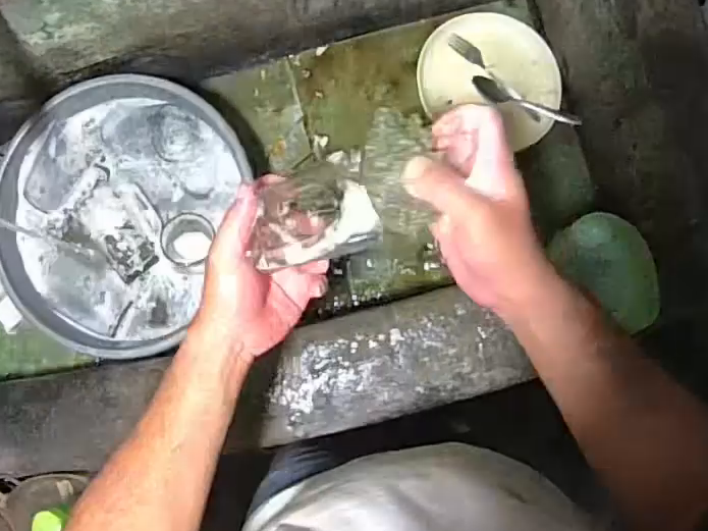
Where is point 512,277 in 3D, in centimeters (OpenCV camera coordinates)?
(10.2, 1.0, 39.8)

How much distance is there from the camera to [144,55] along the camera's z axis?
2.506 ft

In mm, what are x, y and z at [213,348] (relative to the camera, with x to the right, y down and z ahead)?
(-105, 65, 471)

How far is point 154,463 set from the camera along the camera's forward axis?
42.5 centimetres

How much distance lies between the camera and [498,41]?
2.913ft

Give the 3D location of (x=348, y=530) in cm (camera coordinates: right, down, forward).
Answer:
(0.2, 16.5, 36.6)

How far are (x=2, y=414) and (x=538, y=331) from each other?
2.160ft

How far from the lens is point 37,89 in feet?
2.452

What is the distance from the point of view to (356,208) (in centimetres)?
41.1

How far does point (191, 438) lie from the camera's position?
0.444 m

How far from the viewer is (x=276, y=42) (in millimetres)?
858

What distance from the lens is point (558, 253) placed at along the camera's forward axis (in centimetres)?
68.7

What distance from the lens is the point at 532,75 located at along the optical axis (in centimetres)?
88.2
